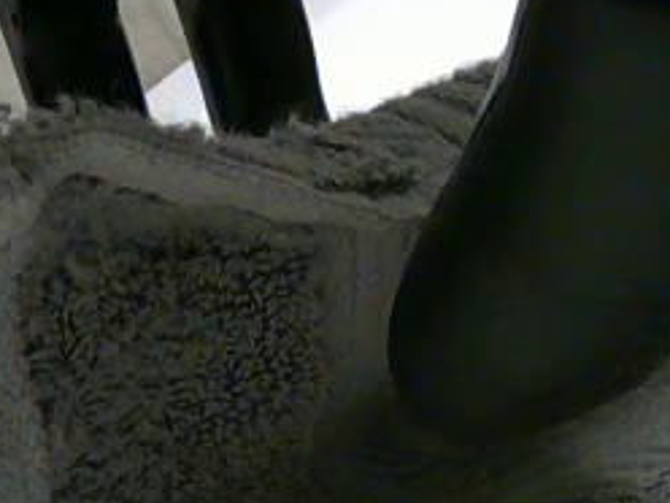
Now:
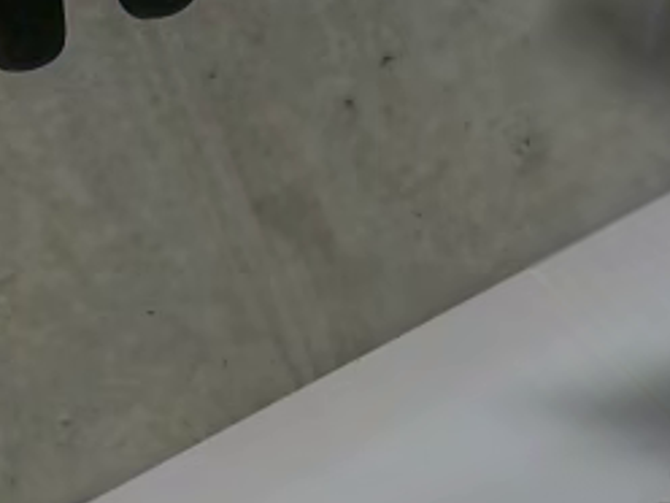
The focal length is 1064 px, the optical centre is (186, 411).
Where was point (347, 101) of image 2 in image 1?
out of view
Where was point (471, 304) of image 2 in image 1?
out of view
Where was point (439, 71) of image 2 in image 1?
out of view
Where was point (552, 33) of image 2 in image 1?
out of view
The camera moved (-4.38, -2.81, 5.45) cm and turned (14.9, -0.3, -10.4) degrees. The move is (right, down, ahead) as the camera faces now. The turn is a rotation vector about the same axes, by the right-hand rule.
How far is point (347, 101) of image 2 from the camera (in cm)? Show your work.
Same point in image 1: out of view, so can't triangulate
Depth by eye ≈ 68.4 cm
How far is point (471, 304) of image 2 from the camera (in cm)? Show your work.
Same point in image 1: out of view, so can't triangulate
Depth by eye ≈ 70.5 cm
